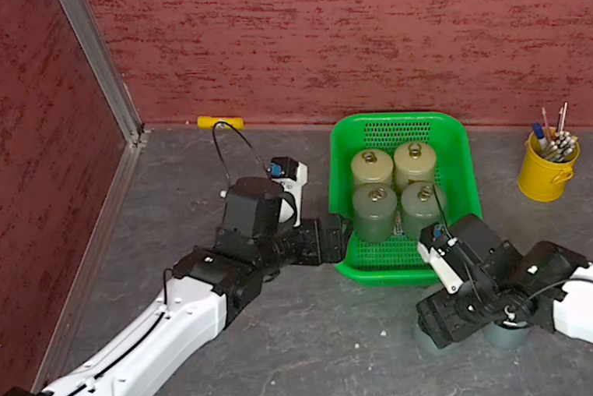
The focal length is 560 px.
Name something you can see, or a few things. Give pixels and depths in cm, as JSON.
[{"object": "yellow pen cup", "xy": [540, 178], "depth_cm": 106.1}, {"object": "pens in cup", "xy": [558, 145], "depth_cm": 97.6}]
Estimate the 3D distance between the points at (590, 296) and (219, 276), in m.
0.376
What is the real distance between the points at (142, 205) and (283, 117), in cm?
34.9
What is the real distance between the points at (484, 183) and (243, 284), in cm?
66.9
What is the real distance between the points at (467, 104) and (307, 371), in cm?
65.0
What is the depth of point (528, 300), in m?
0.564
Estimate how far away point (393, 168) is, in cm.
106.3
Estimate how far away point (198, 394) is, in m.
0.876
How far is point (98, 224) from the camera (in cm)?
113.6
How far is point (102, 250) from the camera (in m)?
1.065
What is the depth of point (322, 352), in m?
0.914
